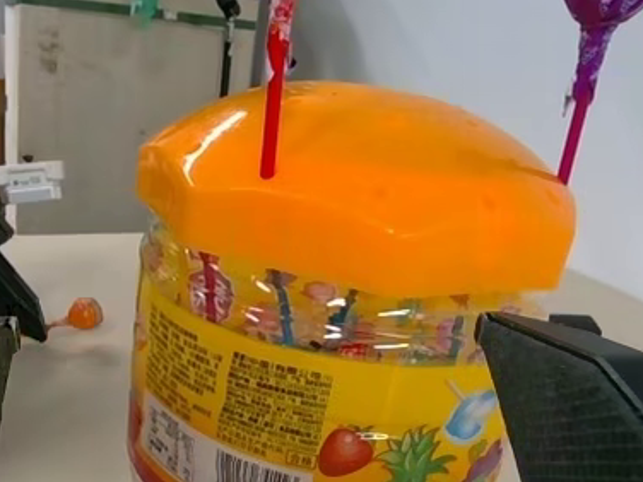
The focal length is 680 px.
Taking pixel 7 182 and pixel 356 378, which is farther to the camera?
pixel 7 182

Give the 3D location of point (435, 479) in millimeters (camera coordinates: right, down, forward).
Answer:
(33, 70, 198)

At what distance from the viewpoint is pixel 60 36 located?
97.2 centimetres

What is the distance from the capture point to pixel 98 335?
1.564ft

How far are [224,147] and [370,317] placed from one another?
2.50 inches

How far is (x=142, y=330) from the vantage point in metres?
0.22

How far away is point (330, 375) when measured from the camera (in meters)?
0.18

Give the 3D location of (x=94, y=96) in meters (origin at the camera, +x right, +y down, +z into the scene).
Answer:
(-0.349, -0.224, 1.021)

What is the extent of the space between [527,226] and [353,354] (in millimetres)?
57

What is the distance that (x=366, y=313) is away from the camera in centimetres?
18.3

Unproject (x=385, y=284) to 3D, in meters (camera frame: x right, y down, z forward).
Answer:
(0.016, 0.011, 0.177)

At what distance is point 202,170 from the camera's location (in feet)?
0.62

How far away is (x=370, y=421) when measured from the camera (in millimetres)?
185

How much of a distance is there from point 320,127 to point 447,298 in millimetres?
59

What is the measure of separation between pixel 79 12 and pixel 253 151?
90.9 centimetres

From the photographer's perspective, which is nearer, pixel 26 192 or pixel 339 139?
pixel 339 139

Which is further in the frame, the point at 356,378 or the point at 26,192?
the point at 26,192

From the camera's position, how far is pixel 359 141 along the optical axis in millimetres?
194

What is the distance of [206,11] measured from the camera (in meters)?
1.06

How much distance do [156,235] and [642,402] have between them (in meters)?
0.17
